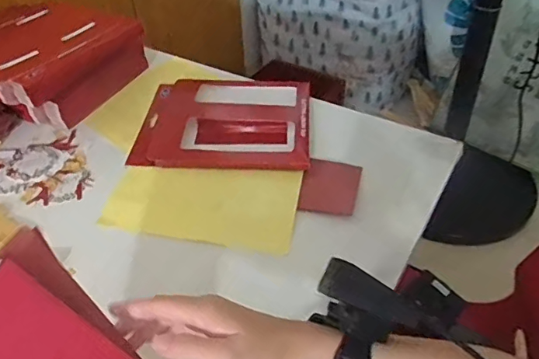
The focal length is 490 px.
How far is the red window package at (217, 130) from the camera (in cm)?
67.9
